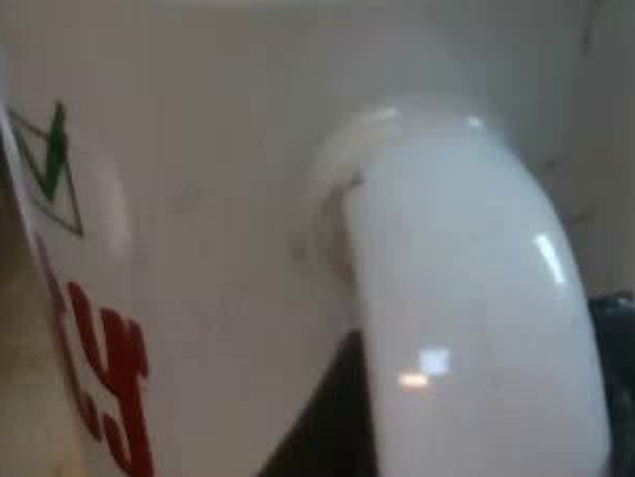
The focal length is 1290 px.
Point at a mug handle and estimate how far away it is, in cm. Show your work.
Pixel: (475, 316)
Endpoints: (370, 387), (592, 333)
Span in the image = √((592 - 370)² + (387 - 333)²) = 228 px
Actual span ≈ 1.6 cm
Depth = focal length · actual span / span in the image = 1290 · 1.6 / 228 = 9.1 cm
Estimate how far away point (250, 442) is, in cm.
12.8
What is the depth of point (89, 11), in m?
0.107
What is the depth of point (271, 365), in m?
0.122
